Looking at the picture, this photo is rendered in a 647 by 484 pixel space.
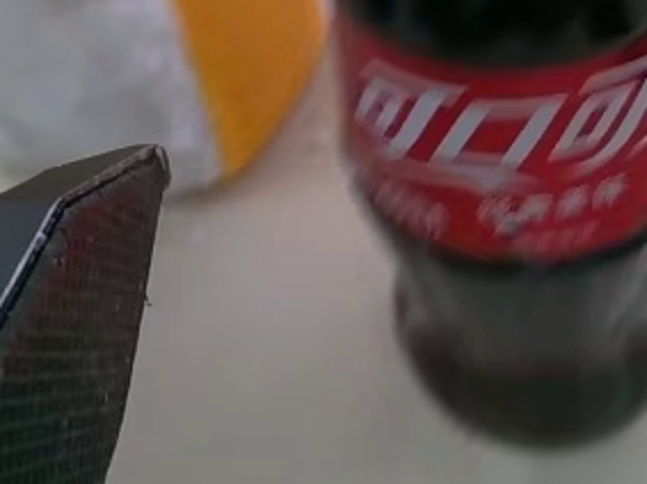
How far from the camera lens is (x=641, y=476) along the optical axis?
184 mm

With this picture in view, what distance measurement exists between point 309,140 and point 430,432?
8.4cm

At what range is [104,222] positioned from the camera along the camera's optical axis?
0.274 ft

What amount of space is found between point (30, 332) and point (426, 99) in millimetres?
57

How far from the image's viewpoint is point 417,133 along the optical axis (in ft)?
0.365

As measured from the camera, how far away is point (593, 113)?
0.341ft

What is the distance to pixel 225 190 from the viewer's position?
236 mm

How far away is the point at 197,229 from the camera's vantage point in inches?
9.09

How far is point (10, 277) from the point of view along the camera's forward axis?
6.8 centimetres

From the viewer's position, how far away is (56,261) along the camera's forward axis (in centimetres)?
7.2

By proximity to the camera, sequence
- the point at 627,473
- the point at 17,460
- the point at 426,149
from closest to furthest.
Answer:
the point at 17,460 → the point at 426,149 → the point at 627,473

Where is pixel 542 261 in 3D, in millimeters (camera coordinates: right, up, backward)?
(29, -2, -121)

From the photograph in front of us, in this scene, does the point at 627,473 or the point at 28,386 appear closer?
the point at 28,386

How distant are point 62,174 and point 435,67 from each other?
0.043 meters

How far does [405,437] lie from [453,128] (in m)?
0.106

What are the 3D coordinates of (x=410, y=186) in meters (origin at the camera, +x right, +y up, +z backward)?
(0.011, 0.008, -0.118)

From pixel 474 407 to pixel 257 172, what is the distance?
0.279 feet

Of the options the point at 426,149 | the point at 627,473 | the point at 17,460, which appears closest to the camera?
the point at 17,460

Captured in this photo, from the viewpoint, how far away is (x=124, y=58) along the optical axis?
183 millimetres

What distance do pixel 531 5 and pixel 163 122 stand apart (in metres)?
0.128

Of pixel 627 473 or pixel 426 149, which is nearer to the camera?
pixel 426 149

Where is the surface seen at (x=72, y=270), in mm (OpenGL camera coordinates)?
(-21, -2, -75)
